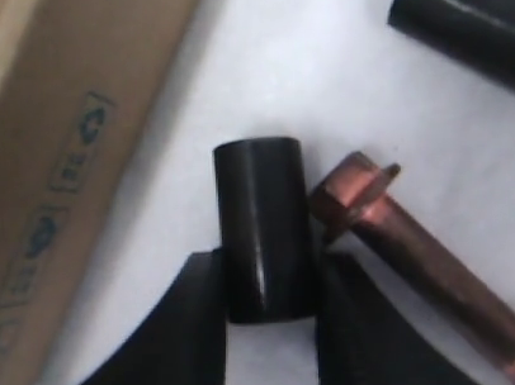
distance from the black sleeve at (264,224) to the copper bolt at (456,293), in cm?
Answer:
3.4 cm
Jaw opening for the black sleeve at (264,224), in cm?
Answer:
1.6 cm
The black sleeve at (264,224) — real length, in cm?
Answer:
3.1 cm
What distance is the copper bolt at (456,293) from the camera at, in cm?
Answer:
10.4 cm
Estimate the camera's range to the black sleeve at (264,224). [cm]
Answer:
10.8 cm
